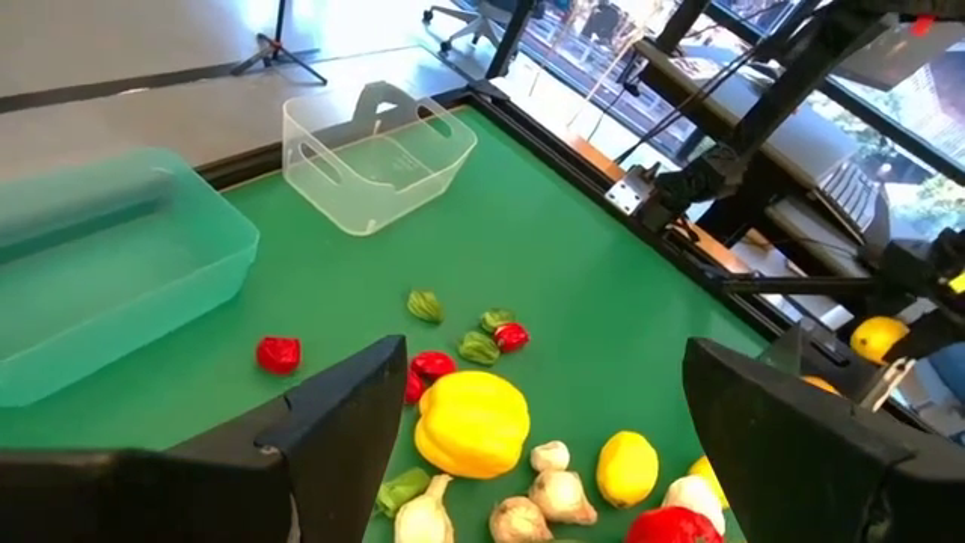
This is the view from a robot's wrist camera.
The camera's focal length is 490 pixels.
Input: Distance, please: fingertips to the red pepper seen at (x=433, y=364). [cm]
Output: About 32.8 centimetres.
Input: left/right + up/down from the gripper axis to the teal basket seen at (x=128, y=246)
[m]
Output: Left by 0.303 metres and down by 0.056 metres.
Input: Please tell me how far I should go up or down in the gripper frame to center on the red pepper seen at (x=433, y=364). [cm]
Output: Down by 16.3 centimetres.
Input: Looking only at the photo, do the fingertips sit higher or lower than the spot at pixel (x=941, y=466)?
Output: Higher.
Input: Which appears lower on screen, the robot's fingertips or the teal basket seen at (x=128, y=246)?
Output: The robot's fingertips.
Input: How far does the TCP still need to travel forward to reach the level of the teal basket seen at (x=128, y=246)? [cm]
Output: About 28.0 centimetres.
